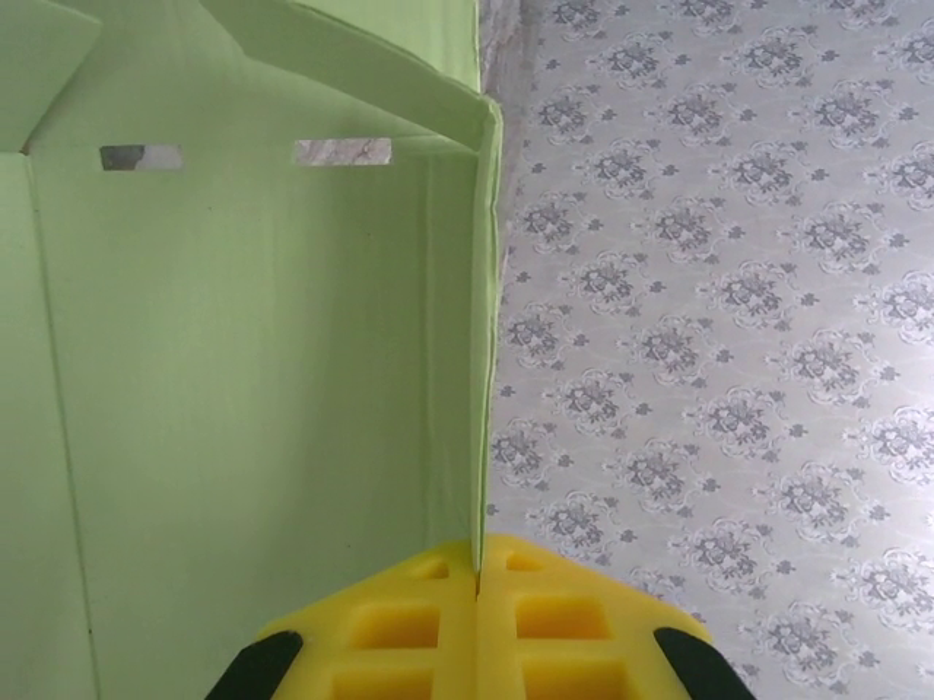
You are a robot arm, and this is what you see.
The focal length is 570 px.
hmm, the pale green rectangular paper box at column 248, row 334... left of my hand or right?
Left.

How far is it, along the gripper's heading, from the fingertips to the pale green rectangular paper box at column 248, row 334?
Approximately 5 cm.

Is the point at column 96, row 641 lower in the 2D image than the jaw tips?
Yes.

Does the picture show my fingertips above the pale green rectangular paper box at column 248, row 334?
No.

